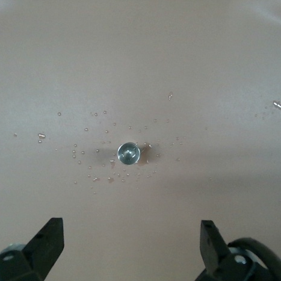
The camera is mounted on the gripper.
What is the distance that the fingertips are from the metal cup @ (128, 153)? Answer in cm. Answer in JSON.
Answer: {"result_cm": 43.2}
